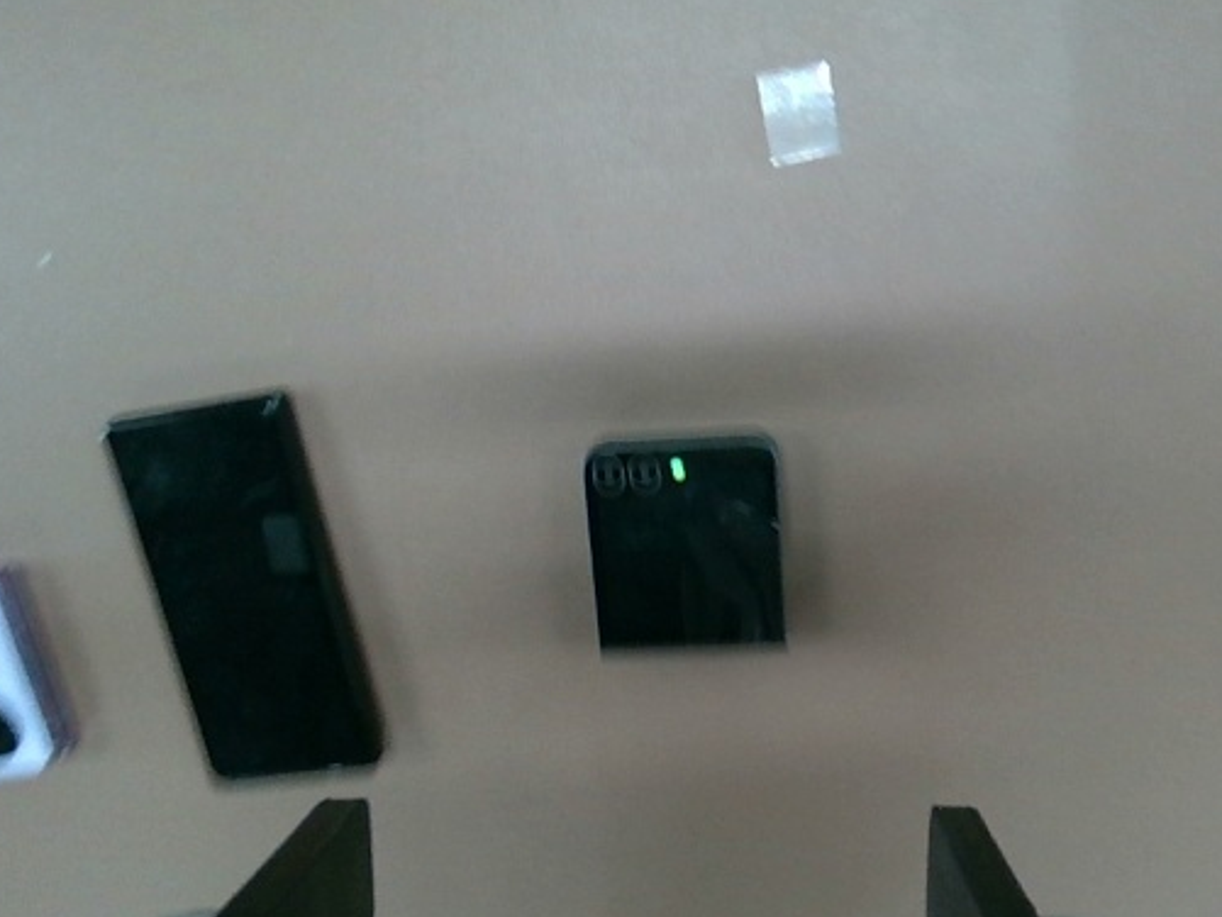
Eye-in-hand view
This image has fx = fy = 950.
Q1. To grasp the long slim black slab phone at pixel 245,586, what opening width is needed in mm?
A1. 73 mm.

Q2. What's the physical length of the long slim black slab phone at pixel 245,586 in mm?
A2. 153 mm.

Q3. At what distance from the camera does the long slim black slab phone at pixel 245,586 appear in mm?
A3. 368 mm.

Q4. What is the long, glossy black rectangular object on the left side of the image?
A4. It appears to be a black smartphone.

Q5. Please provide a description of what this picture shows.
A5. The picture shows a tan surface viewed from above, bearing a long black rectangular device, a compact black device with two round lenses and a green light, a partly visible white and purple object, and a small shiny piece of material, with two dark gripper fingers at the lower edge.

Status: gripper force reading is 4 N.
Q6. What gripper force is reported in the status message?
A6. The reported gripper force is 4 N.

